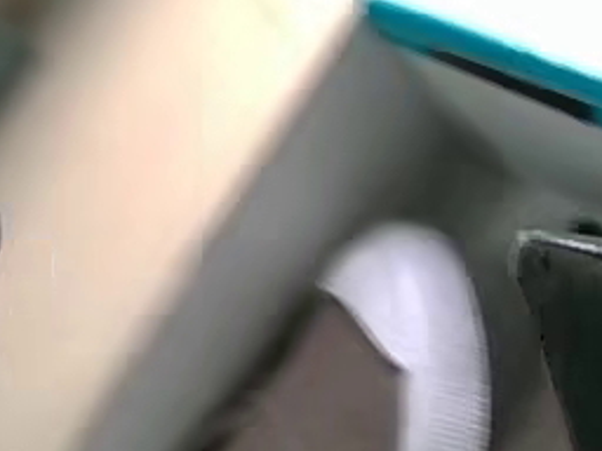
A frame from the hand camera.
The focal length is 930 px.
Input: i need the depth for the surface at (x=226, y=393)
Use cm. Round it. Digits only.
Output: 27
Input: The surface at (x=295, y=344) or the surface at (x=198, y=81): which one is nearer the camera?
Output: surface at (x=295, y=344)
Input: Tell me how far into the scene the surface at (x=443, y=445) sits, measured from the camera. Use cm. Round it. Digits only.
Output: 22
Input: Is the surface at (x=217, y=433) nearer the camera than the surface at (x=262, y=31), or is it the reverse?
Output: surface at (x=217, y=433)
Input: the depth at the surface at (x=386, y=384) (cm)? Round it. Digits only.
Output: 23
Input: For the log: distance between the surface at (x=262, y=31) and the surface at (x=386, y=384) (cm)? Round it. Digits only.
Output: 16
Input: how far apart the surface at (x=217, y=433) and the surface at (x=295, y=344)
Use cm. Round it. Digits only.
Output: 4
